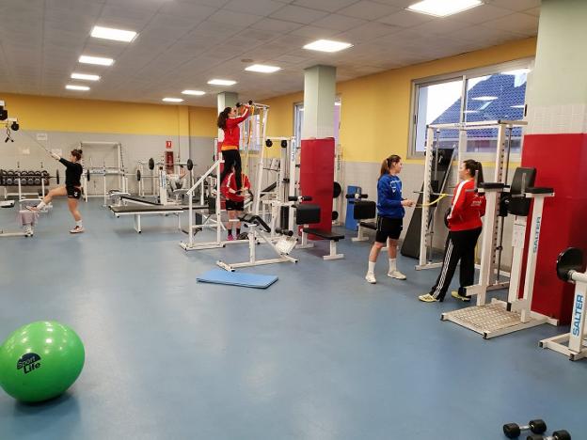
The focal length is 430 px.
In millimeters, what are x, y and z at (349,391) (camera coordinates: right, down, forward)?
(339, 1040, 2586)

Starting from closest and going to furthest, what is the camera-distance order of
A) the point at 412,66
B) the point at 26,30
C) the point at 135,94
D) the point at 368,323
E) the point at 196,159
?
the point at 368,323 → the point at 26,30 → the point at 412,66 → the point at 135,94 → the point at 196,159

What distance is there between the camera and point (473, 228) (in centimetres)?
409

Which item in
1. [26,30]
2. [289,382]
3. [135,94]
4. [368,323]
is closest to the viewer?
[289,382]

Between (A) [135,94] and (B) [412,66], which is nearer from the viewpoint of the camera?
(B) [412,66]

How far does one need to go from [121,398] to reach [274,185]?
5.71m

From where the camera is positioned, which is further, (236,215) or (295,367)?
(236,215)

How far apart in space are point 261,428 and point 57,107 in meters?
13.0

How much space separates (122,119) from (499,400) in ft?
43.5

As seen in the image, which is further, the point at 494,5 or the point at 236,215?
the point at 236,215

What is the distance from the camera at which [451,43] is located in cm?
558

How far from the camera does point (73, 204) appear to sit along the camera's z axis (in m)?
7.16

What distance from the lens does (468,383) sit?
2723mm

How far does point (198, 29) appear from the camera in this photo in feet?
17.3

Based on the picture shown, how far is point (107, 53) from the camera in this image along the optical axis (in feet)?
21.8

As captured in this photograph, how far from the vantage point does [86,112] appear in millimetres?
12789

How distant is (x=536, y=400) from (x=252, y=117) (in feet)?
15.5

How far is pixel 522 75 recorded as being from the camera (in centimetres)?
542

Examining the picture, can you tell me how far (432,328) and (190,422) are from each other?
7.16 ft

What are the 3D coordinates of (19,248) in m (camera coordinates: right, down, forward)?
(-3.84, 0.40, 5.97)

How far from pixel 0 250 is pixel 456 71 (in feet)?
22.6

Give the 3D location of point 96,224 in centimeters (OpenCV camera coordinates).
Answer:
(-375, 8, 812)

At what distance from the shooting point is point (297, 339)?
3.29 meters
